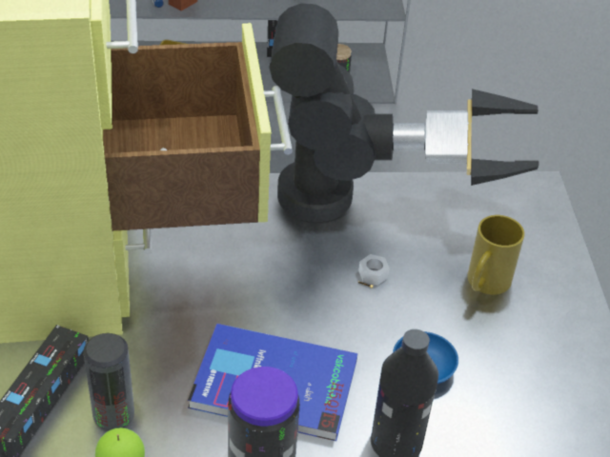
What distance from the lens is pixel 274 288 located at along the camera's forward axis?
1541mm

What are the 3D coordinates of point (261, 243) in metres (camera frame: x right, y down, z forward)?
(-0.065, 0.022, 1.605)

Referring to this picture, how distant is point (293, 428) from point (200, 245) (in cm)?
43.2

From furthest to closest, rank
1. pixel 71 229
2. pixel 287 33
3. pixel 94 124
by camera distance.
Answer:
pixel 287 33 → pixel 71 229 → pixel 94 124

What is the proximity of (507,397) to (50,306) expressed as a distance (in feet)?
2.015

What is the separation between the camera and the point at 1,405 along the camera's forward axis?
4.340 ft

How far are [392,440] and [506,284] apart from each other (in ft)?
1.149

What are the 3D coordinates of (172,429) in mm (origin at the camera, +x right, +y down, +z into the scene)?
(-167, 255, 1357)

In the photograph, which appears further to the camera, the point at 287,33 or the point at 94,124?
the point at 287,33

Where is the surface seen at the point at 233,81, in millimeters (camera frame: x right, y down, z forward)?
(-99, -205, 1493)

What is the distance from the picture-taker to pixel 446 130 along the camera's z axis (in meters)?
1.577

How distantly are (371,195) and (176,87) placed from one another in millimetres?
380

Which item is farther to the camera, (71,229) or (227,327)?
(227,327)

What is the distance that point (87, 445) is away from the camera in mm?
1334

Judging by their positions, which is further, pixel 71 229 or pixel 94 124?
pixel 71 229

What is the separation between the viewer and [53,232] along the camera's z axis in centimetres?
131.6

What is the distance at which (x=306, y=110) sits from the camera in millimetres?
1505

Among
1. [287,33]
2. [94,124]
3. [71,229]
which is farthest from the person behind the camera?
[287,33]

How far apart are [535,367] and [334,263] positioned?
32.6 centimetres

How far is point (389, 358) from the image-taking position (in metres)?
1.261

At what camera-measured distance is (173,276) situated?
1.547m

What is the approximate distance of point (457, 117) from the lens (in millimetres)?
1581

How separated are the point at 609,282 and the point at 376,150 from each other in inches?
51.37
